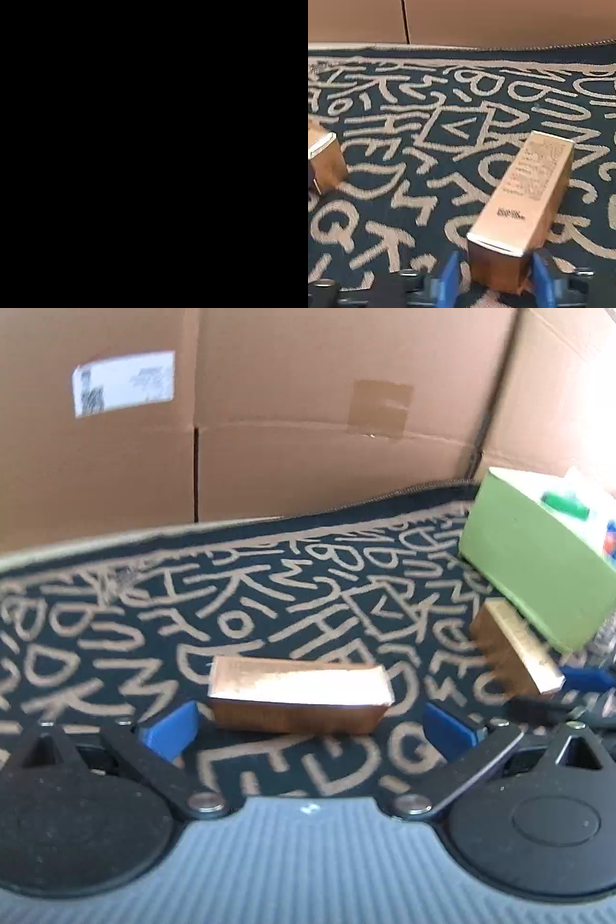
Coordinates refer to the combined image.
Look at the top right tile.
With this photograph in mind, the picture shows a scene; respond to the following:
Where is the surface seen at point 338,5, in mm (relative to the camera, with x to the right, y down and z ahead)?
(-144, -169, 405)

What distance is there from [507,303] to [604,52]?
281 mm

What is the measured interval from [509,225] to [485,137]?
119 mm

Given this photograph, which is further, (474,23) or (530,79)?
(474,23)

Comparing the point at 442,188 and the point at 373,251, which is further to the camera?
the point at 442,188

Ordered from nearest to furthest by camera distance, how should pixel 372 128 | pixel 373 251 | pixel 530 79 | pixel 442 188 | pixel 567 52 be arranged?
pixel 373 251 → pixel 442 188 → pixel 372 128 → pixel 530 79 → pixel 567 52

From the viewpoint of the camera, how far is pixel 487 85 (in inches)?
12.41

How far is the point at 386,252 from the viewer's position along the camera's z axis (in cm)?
18.4

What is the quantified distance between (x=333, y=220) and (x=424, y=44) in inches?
10.23

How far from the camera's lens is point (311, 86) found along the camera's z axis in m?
0.339

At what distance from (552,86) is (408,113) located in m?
0.119

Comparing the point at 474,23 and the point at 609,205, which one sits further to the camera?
the point at 474,23

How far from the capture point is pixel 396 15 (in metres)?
0.396

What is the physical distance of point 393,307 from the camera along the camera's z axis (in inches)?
3.13

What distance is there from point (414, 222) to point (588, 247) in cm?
8.9

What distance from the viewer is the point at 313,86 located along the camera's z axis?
33.9 centimetres

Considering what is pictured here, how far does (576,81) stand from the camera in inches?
12.32

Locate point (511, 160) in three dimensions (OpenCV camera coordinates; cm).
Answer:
(3.0, 0.4, 23.4)

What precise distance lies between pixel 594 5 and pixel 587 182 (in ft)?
0.689

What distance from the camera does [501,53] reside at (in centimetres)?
36.7

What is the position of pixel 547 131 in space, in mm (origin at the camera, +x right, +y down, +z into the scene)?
(57, -16, 256)

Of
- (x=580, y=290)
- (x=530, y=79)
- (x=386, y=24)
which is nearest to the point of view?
(x=580, y=290)

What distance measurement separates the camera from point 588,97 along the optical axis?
29.0cm
